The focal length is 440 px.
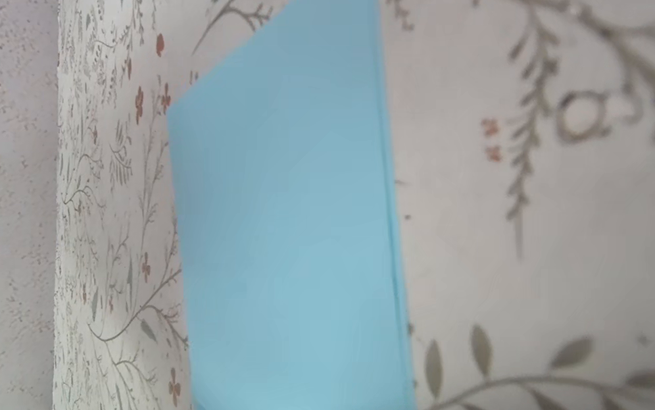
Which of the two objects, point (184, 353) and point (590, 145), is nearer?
point (590, 145)

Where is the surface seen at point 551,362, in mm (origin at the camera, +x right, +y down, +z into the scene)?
(29, 20, 58)

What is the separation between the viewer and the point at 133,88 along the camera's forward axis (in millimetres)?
242

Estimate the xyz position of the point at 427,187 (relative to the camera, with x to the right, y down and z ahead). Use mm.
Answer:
(17, -2, 76)

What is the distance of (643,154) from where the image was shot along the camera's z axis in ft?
0.171

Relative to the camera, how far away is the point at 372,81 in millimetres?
89

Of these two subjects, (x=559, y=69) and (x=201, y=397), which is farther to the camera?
(x=201, y=397)

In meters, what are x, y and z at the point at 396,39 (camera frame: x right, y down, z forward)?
(0.012, -0.027, 0.085)

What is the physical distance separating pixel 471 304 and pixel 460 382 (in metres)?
0.012

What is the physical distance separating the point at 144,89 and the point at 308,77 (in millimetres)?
148

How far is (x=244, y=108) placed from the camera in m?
0.132

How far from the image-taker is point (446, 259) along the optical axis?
0.237 ft

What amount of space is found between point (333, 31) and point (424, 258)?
0.170 feet

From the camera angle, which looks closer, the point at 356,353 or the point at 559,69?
the point at 559,69

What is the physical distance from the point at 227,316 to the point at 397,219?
0.075 m

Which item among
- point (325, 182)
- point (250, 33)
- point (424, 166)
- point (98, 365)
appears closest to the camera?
point (424, 166)

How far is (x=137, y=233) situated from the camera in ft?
0.748

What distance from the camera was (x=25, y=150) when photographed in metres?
0.585

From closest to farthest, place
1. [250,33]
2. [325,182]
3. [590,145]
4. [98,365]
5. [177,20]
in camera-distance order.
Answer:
[590,145]
[325,182]
[250,33]
[177,20]
[98,365]

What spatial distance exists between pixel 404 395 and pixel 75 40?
46.6 centimetres

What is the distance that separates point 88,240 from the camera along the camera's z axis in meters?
0.350

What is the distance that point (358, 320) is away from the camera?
0.283 ft

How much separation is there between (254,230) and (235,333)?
31mm
